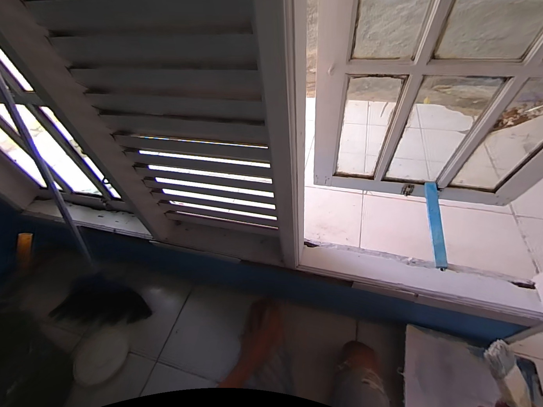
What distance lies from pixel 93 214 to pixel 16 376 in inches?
20.94

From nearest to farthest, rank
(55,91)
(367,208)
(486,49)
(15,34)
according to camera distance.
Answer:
(15,34) < (55,91) < (367,208) < (486,49)

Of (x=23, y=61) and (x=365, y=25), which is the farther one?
(x=365, y=25)

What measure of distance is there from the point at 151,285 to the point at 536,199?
1.811 m

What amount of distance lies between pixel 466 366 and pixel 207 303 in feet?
2.981

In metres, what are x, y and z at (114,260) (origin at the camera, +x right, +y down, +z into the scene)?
(-0.621, 0.227, 1.008)

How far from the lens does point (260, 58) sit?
0.326 m

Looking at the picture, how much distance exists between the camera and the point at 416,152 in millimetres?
1665

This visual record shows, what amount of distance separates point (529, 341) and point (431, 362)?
348 mm

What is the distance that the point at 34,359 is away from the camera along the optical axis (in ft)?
2.329

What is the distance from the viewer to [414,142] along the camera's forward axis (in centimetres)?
165.6

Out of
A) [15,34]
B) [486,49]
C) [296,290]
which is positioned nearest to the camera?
[15,34]

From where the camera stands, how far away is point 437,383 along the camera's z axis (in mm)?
769

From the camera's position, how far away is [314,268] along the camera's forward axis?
76.3 centimetres

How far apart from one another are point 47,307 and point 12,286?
0.154m

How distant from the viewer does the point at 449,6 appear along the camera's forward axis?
1.430 feet

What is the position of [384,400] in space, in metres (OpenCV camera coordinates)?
(0.289, 0.504, 0.651)

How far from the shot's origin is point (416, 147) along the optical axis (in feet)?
5.442

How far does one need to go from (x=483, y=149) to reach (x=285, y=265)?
1.378 meters

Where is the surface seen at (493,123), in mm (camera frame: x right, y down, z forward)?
(521, -188, 595)

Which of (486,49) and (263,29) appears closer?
(263,29)

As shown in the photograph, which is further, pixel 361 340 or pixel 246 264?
pixel 246 264

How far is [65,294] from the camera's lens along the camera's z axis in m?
1.148
